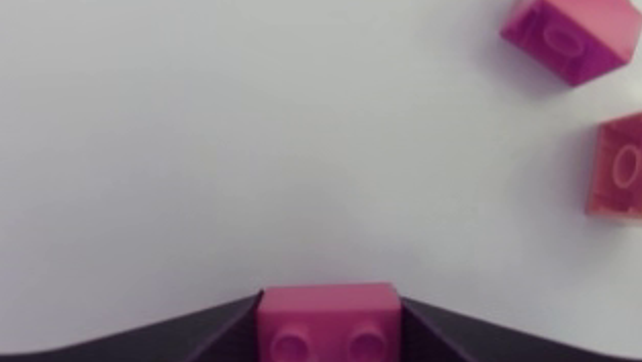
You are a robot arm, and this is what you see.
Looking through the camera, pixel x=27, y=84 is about 5.2 inches away.
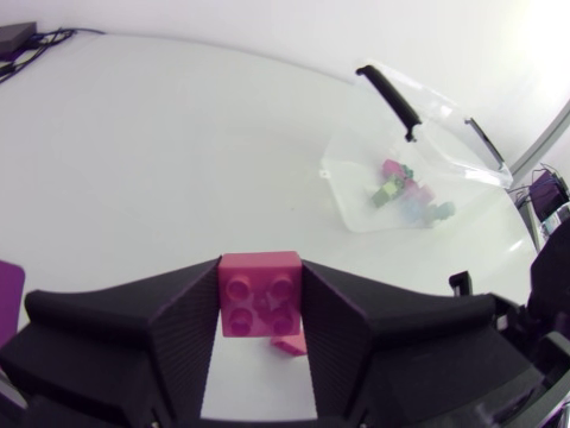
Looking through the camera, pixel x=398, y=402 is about 1.2 inches away.
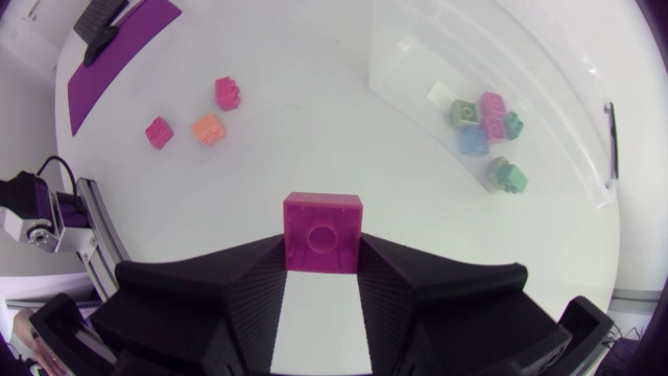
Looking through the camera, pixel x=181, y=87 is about 11.2 inches away.
